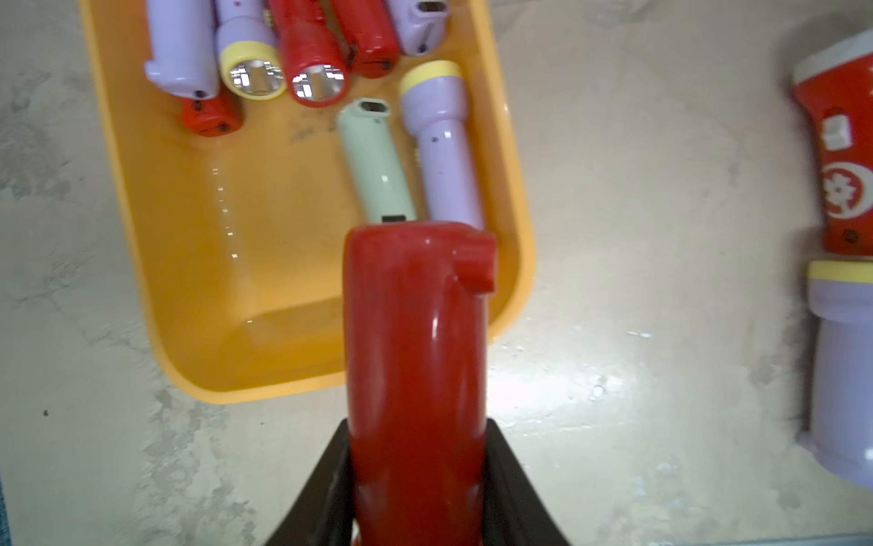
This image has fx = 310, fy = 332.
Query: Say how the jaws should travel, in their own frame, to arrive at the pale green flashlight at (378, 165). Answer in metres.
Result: left: 0.030 meters / up: 0.052 meters / forward: 0.147 meters
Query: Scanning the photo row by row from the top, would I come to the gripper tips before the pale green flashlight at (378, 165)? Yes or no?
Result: no
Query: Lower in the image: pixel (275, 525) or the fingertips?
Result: pixel (275, 525)
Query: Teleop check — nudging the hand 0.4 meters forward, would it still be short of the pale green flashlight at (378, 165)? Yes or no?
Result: no
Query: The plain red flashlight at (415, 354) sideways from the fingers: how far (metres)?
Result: left: 0.002 meters
